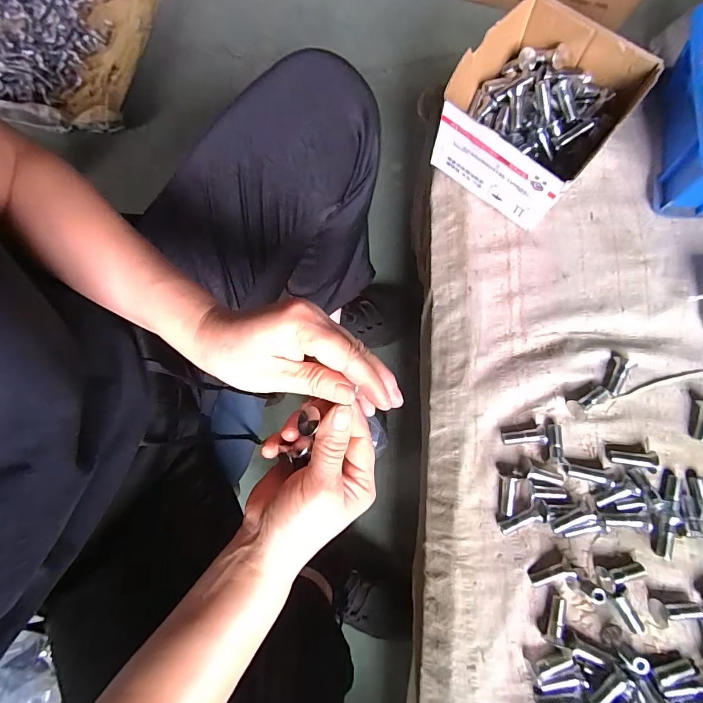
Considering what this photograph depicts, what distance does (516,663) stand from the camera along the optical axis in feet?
1.092

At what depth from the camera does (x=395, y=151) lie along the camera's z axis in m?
0.778

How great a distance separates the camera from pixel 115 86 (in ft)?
2.738

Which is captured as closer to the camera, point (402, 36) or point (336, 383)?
point (336, 383)

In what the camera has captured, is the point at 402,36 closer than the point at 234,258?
No

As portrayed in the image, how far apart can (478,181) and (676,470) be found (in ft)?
1.055

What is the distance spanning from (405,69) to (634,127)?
57.3 cm

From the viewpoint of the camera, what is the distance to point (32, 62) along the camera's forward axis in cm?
87.8

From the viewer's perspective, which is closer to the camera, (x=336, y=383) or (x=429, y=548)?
(x=336, y=383)

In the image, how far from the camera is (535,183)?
0.345 m

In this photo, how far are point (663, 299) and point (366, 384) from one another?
0.327m

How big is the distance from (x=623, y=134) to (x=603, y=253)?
0.141 m

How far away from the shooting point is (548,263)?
39.8 cm

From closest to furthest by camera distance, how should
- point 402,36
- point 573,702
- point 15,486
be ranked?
point 15,486 → point 573,702 → point 402,36

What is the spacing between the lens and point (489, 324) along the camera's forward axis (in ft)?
1.278

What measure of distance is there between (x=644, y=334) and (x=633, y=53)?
25.1 centimetres

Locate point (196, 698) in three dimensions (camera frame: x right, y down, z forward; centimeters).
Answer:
(-8.6, 19.4, 22.2)

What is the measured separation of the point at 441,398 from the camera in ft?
1.264

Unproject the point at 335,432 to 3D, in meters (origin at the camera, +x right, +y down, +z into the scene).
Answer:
(-0.010, 0.052, 0.252)

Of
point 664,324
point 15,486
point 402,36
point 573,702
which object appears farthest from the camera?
point 402,36

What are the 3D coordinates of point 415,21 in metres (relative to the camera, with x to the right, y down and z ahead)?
(0.137, -0.703, 0.849)

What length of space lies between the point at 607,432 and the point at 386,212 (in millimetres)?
573

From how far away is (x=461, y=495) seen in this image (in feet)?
1.173
